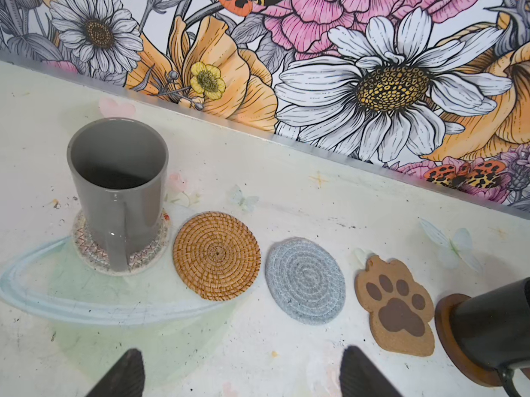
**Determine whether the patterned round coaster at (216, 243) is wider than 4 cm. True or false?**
True

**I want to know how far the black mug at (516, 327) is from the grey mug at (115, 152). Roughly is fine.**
46 cm

